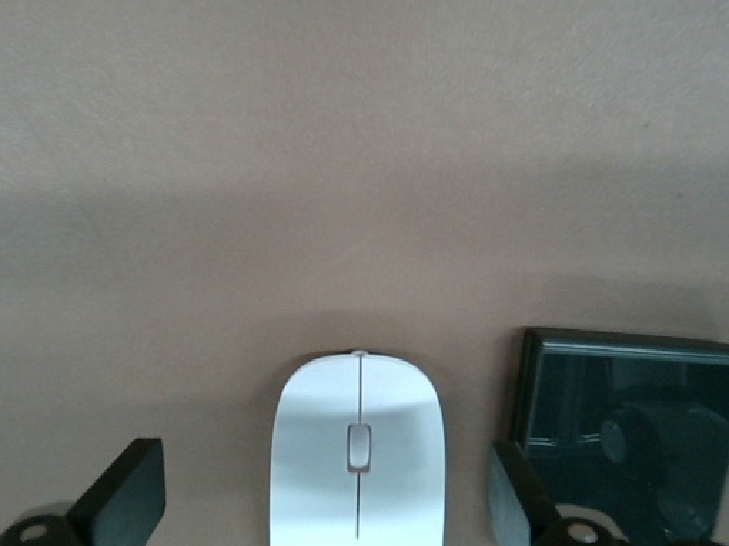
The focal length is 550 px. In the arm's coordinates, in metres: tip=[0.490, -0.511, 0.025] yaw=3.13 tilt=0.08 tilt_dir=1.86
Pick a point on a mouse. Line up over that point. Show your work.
Mouse: at (357, 476)
Going straight down, the gripper lands at: (326, 465)
Gap right in the picture ≈ 0.010 m
Gap up in the picture ≈ -0.004 m
Picture right, in the arm's axes = (cos(yaw), sin(yaw)) = (cos(3.13), sin(3.13)) = (-1.000, 0.012)
Picture up, in the arm's axes = (-sin(yaw), cos(yaw)) = (-0.012, -1.000)
Move = gap right × picture right + gap up × picture up = 0.010 × (-1.000, 0.012) + (-0.004) × (-0.012, -1.000) = (-0.010, 0.004) m
Target = tip + move = (0.490, -0.511) + (-0.010, 0.004) = (0.480, -0.507) m
Distance to move = √((-0.010)² + 0.004²) = 0.011 m
Lined up already (within 0.02 m)? 0.011 < 0.02, so yes
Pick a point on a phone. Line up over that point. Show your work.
Phone: at (632, 439)
Going straight down, the gripper lands at: (326, 465)
Gap right in the picture ≈ 0.100 m
Gap up in the picture ≈ -0.001 m
Picture right, in the arm's axes = (cos(yaw), sin(yaw)) = (cos(3.13), sin(3.13)) = (-1.000, 0.012)
Picture up, in the arm's axes = (-sin(yaw), cos(yaw)) = (-0.012, -1.000)
Move = gap right × picture right + gap up × picture up = 0.100 × (-1.000, 0.012) + (-0.001) × (-0.012, -1.000) = (-0.100, 0.002) m
Target = tip + move = (0.490, -0.511) + (-0.100, 0.002) = (0.390, -0.509) m
Distance to move = √((-0.100)² + 0.002²) = 0.100 m
Lined up already (within 0.02 m)? 0.100 ≥ 0.02, so no
